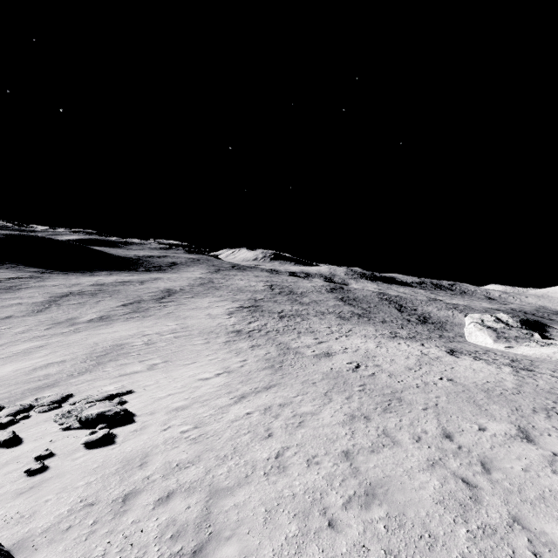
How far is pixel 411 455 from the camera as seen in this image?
8750 mm

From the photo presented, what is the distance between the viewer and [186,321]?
40.2 m

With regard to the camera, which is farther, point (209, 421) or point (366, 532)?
point (209, 421)

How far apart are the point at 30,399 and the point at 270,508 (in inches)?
642

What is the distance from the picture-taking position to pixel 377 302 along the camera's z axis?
77875mm

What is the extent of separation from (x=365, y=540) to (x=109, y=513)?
5978 millimetres

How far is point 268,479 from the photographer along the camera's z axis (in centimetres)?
764

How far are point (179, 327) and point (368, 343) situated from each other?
2367cm

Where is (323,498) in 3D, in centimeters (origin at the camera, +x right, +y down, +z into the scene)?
(111, 543, 691)

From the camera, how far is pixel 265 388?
15086 millimetres

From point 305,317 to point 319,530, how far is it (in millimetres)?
42505

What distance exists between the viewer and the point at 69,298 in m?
51.7

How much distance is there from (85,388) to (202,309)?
31.7 metres

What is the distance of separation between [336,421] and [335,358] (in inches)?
454

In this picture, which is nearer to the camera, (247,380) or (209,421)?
(209,421)

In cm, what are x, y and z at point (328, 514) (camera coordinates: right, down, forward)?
(113, 541, 640)

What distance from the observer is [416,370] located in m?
19.4

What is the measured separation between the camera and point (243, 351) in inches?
972

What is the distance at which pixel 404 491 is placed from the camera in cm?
714

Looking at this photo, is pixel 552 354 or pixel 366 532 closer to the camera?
pixel 366 532

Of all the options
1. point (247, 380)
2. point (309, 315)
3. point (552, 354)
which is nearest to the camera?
point (247, 380)

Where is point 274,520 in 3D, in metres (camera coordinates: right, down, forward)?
(-0.11, 5.44, 6.28)

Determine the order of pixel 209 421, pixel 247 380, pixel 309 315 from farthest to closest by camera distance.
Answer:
pixel 309 315, pixel 247 380, pixel 209 421
